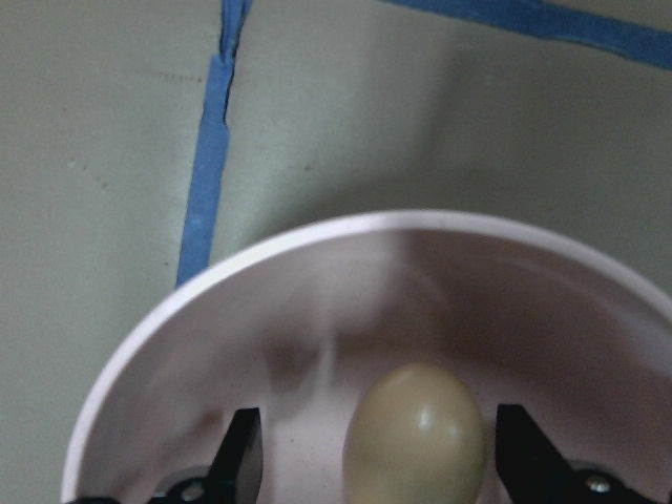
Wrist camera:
Prompt: Quick one: fingertip distance to the egg?
Response: 3.0 centimeters

